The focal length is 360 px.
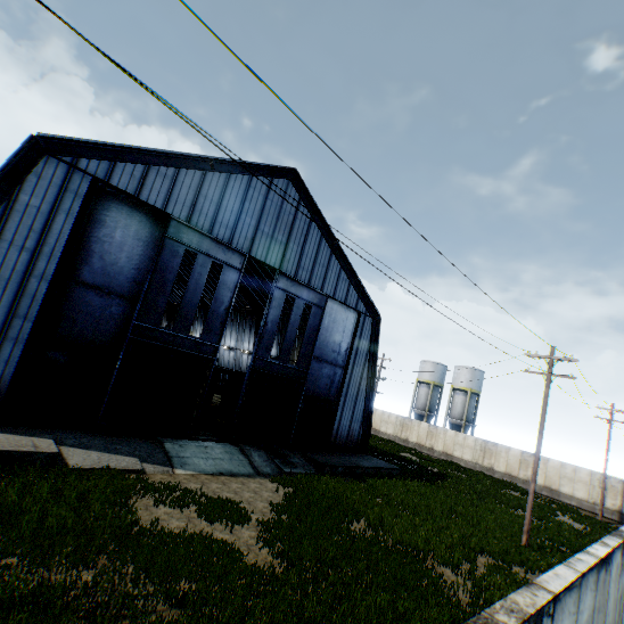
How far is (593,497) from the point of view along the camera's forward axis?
3268cm

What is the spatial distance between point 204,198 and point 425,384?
45.6 m

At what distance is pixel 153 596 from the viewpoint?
704 centimetres

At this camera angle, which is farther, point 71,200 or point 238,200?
point 238,200

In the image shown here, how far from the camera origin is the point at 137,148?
55.7 ft

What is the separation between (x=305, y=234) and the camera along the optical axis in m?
24.2

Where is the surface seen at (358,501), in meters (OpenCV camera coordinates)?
(2.29, 9.25, 17.52)

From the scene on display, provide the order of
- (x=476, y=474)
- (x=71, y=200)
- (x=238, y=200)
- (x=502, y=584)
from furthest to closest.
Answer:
(x=476, y=474)
(x=238, y=200)
(x=71, y=200)
(x=502, y=584)

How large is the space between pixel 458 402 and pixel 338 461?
33.4 meters

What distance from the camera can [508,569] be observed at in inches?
532

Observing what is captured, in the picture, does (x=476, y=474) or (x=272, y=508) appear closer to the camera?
(x=272, y=508)

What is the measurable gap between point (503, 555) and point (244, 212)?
20.9 metres

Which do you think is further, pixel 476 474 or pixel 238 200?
pixel 476 474

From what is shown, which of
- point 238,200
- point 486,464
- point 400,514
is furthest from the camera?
point 486,464

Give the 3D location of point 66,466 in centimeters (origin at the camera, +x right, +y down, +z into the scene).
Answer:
(-857, 541, 1295)

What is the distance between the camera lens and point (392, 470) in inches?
1023

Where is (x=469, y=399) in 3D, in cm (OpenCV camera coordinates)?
(2196, 1206, 4954)

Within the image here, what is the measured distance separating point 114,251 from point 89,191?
8.71 feet

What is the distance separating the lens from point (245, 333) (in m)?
44.0

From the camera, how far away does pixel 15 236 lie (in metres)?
14.5

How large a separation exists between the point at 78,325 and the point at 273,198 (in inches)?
493

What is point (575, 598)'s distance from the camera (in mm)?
3961

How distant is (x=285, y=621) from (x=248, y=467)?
11.8 metres
